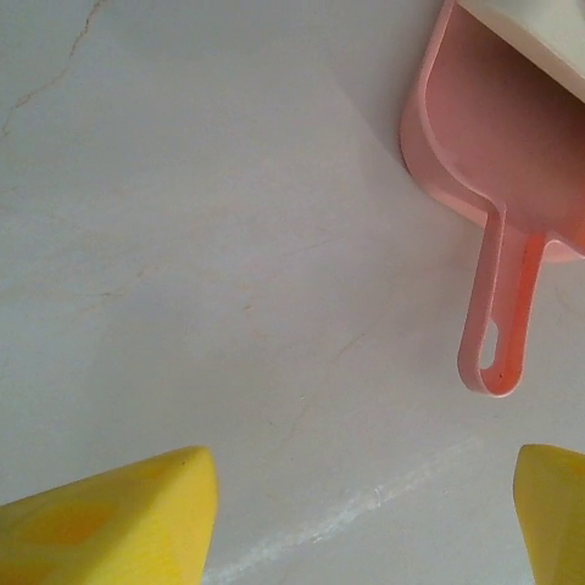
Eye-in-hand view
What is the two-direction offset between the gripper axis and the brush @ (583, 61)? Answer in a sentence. Move 3.5 inches right and 2.9 inches up.
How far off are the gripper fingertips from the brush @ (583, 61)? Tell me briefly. Estimated at 7.2 inches.
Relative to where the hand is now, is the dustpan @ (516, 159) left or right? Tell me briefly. The dustpan @ (516, 159)? right.
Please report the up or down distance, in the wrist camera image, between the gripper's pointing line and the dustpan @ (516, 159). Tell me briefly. Just 1.0 inches up.
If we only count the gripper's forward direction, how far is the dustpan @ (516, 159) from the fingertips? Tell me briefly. Close to 7.4 inches.
